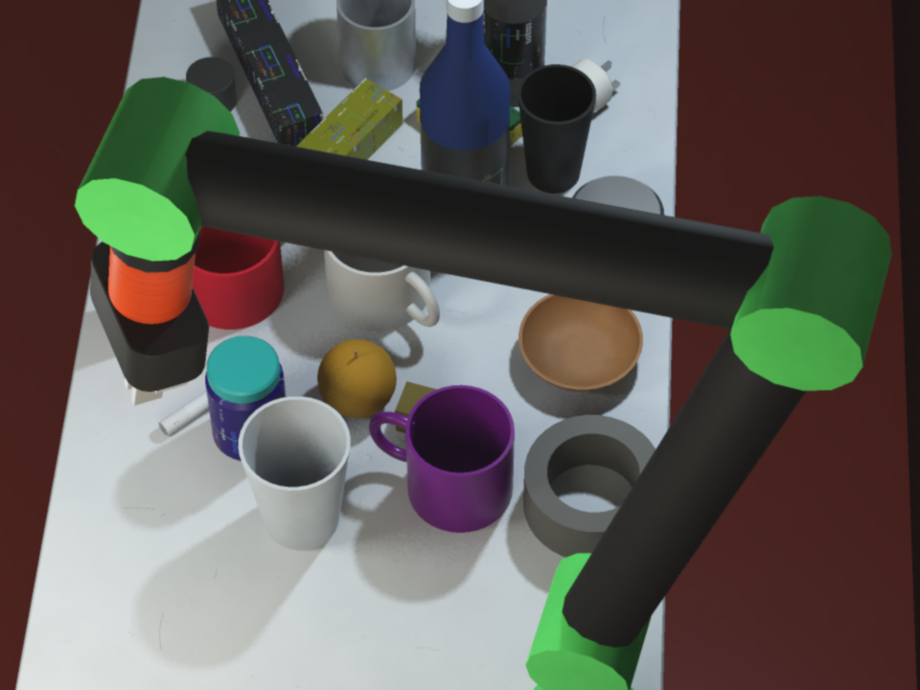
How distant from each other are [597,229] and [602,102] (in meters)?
0.904

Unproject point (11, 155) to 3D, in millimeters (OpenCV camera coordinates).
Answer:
(-550, -233, 3272)

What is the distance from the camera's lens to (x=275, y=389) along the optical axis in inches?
85.57

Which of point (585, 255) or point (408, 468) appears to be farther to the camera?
point (408, 468)

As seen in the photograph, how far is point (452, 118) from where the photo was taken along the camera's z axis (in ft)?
7.232

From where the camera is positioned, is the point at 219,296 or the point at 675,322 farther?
the point at 675,322

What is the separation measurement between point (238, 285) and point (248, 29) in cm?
31.5

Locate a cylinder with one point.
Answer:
(215, 80)

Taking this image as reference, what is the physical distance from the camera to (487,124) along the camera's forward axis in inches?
87.16

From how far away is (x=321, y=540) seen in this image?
2.180 m

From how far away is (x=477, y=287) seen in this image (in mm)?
2339

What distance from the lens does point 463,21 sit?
2.137m

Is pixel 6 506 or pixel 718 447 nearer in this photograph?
pixel 718 447

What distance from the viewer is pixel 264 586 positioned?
2.166m

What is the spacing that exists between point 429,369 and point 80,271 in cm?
98.4

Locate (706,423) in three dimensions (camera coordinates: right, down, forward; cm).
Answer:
(15.2, 4.8, 163.6)

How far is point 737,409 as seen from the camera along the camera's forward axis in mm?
1607

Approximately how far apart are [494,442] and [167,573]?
0.955 ft

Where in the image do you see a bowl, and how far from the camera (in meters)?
(580, 342), 2.300 meters
